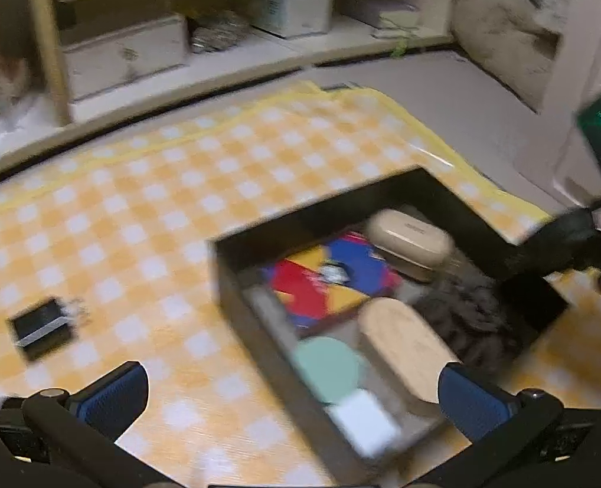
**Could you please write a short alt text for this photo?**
A dark open box of small colourful items sits on a yellow and white checked cloth.

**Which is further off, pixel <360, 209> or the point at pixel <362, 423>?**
pixel <360, 209>

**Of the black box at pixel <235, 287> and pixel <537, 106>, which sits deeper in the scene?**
pixel <537, 106>

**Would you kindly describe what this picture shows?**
A slightly blurry view shows an open dark box holding several small items, including a red, blue and yellow one, on a checked cloth, with gripper fingers at the bottom edge and shelves behind.

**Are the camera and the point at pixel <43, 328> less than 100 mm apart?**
No.

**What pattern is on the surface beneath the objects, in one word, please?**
Checked

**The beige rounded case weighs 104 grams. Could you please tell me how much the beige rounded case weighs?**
The beige rounded case weighs 104 grams.

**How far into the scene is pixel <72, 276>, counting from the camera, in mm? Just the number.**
314

